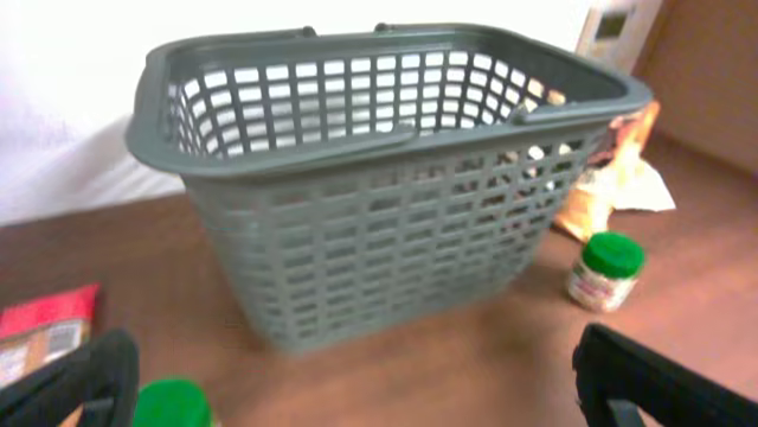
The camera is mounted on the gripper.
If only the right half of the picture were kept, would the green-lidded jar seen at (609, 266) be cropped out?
No
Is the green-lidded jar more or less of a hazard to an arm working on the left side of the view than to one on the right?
Less
